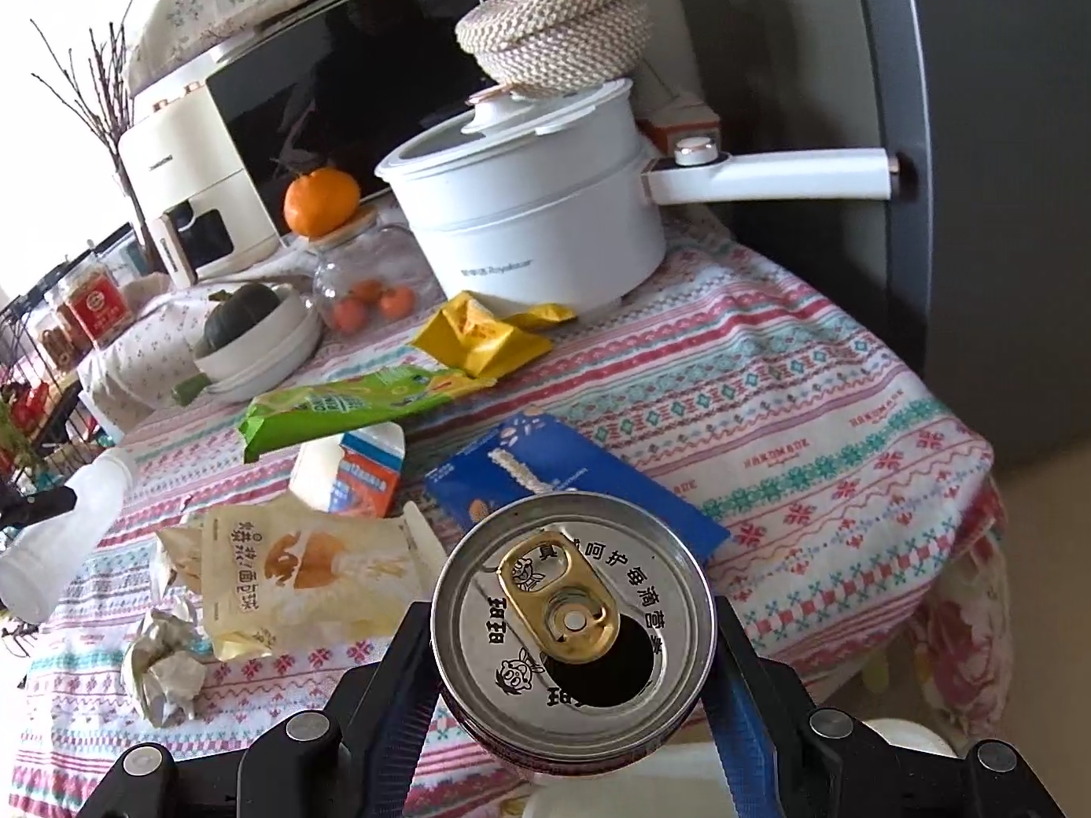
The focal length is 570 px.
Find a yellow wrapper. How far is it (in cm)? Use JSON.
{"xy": [465, 337], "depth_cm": 47.0}
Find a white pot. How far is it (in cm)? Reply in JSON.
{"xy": [526, 203], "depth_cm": 40.6}
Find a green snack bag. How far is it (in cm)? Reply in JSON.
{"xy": [277, 419], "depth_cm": 33.6}
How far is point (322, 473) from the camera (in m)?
0.408
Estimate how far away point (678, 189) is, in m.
0.432
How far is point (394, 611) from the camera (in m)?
0.300
